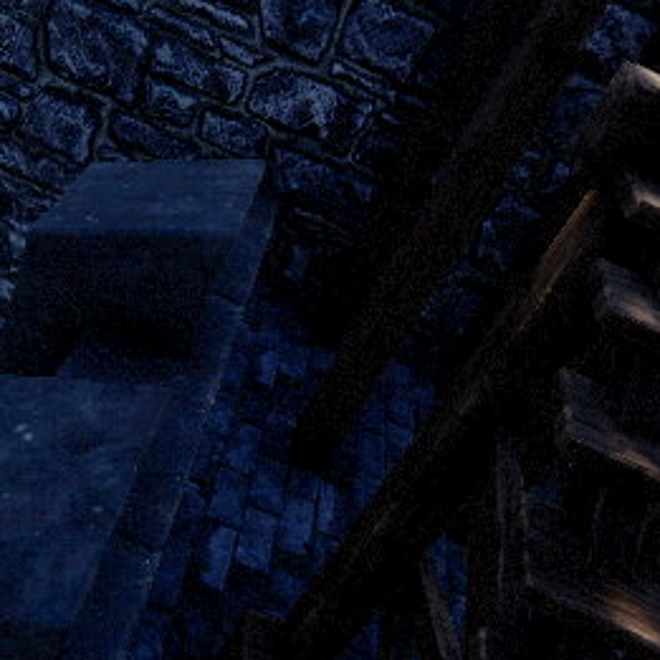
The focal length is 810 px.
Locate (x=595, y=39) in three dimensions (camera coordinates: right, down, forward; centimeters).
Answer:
(206, -233, 752)

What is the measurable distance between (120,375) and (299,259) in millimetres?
4049

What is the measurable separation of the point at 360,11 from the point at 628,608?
21.7 ft

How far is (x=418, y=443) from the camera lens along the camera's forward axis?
360 cm

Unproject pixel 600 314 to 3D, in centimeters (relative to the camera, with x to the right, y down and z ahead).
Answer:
(67, -3, 229)

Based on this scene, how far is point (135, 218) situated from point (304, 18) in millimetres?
3468

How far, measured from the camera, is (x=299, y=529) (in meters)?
6.09

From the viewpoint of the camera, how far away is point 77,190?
18.1 ft

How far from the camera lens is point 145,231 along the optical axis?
16.1 ft

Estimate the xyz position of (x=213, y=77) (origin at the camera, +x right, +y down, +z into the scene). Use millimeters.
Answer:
(-1174, -2412, 8000)

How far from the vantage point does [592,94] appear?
771cm

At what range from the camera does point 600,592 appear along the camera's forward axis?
6.39ft

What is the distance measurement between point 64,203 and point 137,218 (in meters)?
0.63

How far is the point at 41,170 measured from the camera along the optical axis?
864cm

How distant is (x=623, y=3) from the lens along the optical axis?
7387mm

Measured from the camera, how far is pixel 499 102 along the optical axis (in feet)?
17.3
